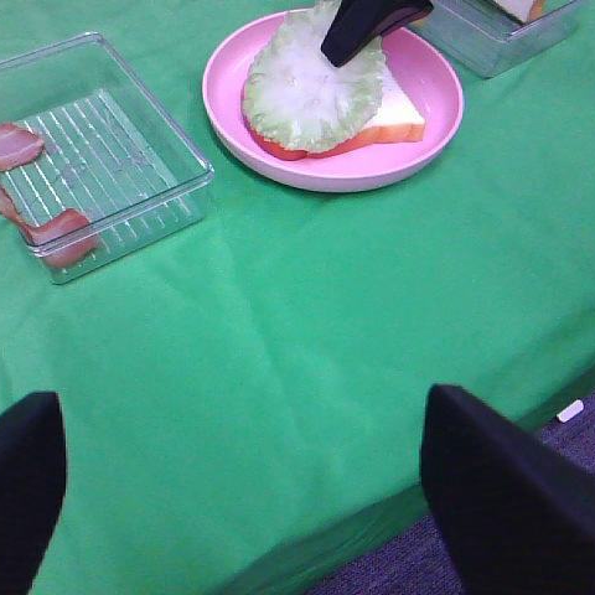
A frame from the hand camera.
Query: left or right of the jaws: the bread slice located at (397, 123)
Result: The bread slice located at (397, 123)? right.
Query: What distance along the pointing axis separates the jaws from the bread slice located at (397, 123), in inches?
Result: Roughly 15.4 inches ahead of the tips.
